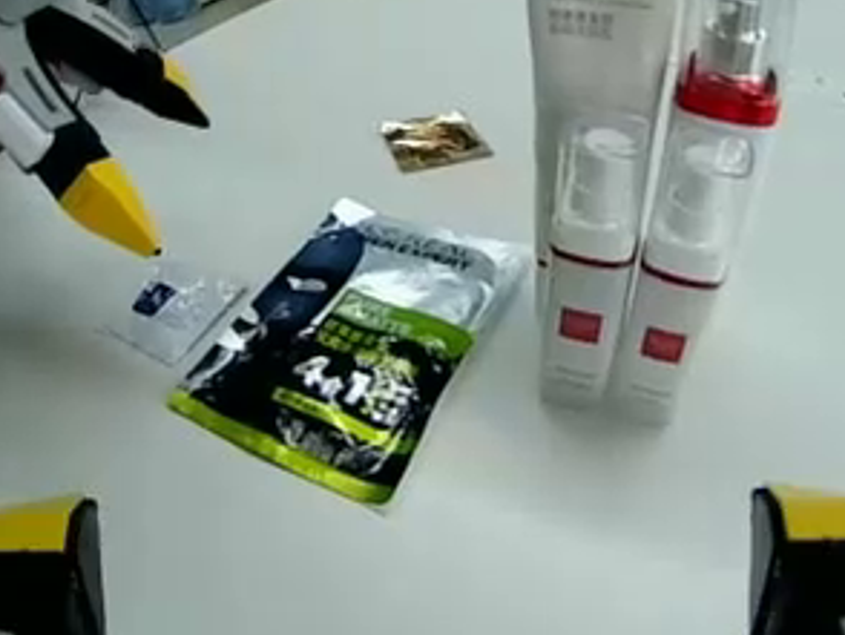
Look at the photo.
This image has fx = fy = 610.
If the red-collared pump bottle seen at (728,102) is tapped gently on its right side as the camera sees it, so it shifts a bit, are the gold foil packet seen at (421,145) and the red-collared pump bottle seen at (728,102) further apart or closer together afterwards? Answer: closer together
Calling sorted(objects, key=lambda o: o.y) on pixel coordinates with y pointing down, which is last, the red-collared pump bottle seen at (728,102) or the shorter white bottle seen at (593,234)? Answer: the shorter white bottle
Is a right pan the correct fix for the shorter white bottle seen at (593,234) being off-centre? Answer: yes
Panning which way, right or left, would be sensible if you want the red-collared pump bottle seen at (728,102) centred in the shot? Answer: right
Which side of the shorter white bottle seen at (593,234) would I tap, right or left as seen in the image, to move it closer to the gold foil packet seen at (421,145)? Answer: right
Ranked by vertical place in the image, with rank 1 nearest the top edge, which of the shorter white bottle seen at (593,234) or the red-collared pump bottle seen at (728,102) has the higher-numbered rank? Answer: the shorter white bottle
